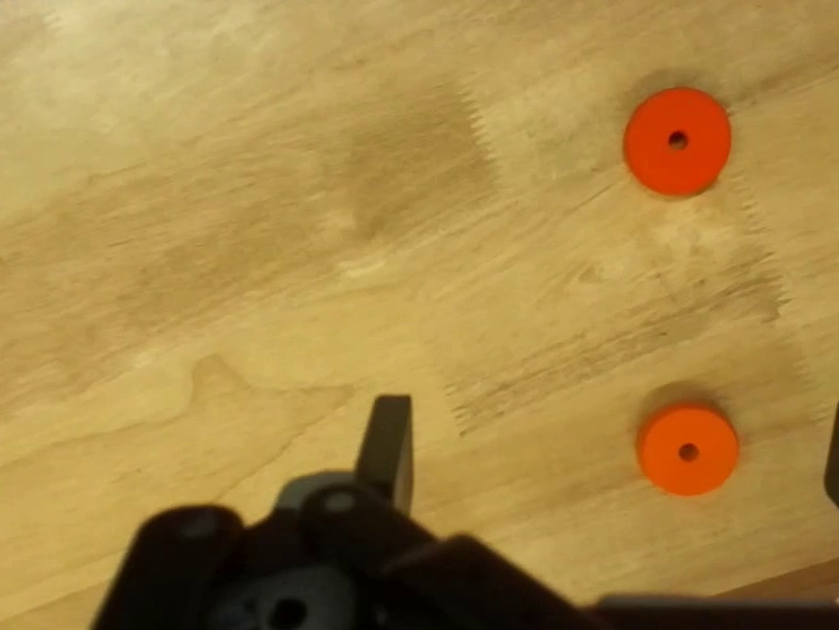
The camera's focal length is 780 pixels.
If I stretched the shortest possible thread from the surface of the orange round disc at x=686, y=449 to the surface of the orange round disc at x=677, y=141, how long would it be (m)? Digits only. 0.08
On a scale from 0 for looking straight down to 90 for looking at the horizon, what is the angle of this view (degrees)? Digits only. 13
